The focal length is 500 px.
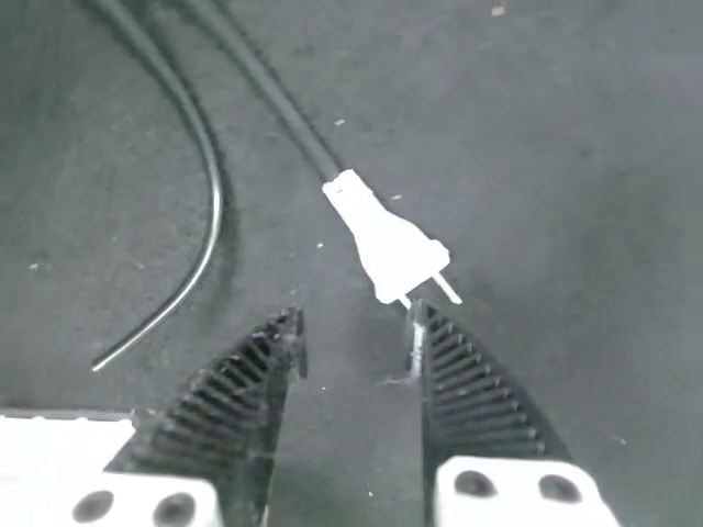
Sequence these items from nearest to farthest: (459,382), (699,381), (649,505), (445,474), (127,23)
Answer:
1. (445,474)
2. (459,382)
3. (127,23)
4. (699,381)
5. (649,505)

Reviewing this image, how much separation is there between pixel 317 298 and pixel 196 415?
75 mm

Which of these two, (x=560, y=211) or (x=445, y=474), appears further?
(x=560, y=211)

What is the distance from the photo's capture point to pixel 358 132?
142 mm

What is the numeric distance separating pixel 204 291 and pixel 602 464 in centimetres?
16.5

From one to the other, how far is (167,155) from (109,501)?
0.315ft

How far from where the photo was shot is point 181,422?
9.0 cm

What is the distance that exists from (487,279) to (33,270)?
14.3 cm

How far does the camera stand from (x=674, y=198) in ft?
0.498

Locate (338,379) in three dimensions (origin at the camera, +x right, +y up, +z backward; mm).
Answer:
(-2, -43, -175)

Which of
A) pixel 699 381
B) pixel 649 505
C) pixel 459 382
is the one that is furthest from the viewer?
pixel 649 505

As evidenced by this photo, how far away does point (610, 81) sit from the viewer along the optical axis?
0.452ft

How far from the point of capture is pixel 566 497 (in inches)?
2.96

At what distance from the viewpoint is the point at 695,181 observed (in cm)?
15.0

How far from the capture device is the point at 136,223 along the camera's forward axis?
5.95 inches

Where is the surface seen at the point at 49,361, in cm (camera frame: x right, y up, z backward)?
(-10.0, -3.6, -16.9)

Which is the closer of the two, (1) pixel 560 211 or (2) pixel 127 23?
(2) pixel 127 23

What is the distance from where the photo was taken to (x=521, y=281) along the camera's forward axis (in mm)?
162

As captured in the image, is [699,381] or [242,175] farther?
[699,381]

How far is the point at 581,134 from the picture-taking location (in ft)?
0.471

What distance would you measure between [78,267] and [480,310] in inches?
5.09

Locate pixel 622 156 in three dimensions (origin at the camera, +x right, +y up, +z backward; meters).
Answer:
(0.081, 0.029, -0.146)
